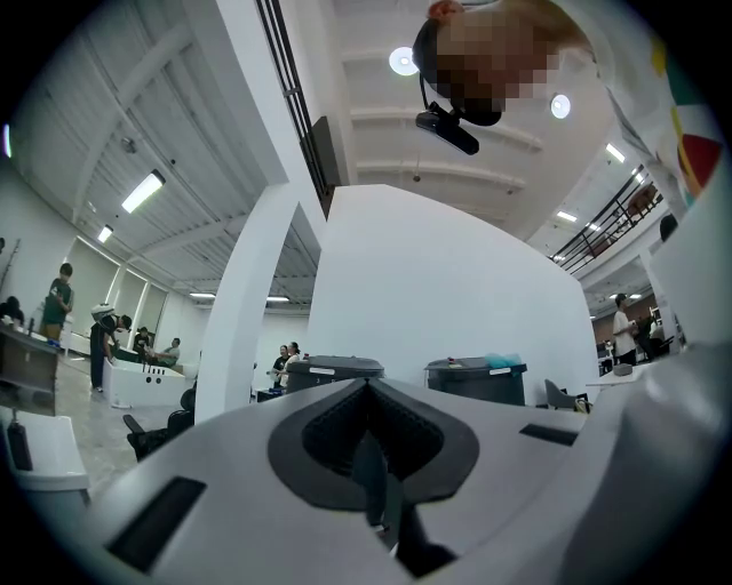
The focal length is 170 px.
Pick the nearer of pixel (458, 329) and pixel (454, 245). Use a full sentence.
In the depth comparison of pixel (458, 329) and pixel (454, 245), the closer one is pixel (458, 329).
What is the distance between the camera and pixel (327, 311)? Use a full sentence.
Pixel (327, 311) is at a depth of 182 centimetres.
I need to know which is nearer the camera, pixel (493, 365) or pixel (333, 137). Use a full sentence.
Comparing how far pixel (493, 365) and pixel (333, 137) are from the camera, the nearer is pixel (493, 365).
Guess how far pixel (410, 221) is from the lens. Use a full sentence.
The distance between the camera and pixel (410, 221) comes out to 221 centimetres.
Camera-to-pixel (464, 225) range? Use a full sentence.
From the look of it, pixel (464, 225) is 216 centimetres from the camera.
